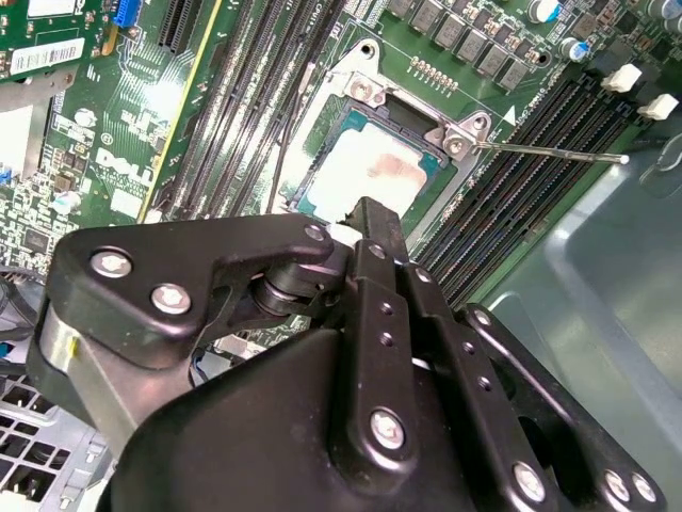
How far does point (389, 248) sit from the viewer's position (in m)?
0.138

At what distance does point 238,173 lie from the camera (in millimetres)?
192

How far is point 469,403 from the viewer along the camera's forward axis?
0.080 meters

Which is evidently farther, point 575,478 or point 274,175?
point 274,175

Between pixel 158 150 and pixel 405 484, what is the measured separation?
177 millimetres

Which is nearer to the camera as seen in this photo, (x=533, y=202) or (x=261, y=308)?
(x=261, y=308)

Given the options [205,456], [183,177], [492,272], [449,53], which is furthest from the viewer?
[492,272]

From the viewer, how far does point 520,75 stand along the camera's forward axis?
164 mm

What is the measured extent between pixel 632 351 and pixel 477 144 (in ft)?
0.321

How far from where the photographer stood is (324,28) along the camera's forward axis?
162 millimetres

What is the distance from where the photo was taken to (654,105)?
6.22 inches

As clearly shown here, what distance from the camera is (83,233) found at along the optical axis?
0.075 metres

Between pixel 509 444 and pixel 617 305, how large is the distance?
0.115 metres

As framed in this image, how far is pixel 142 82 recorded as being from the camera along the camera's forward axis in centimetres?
17.5

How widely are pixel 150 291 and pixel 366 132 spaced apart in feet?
0.417

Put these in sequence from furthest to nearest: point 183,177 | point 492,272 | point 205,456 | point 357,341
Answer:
point 492,272 > point 183,177 > point 357,341 > point 205,456

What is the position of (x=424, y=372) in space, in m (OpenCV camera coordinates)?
(0.019, 0.027, 0.094)

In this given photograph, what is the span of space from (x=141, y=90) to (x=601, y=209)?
0.685 ft

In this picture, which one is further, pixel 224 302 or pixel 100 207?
pixel 100 207

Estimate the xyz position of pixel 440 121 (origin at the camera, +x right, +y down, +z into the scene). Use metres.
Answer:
(0.042, -0.055, 0.176)

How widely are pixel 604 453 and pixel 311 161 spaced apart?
0.148 metres

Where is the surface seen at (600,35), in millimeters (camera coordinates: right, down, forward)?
(101, -84, 161)

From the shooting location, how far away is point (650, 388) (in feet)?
0.441
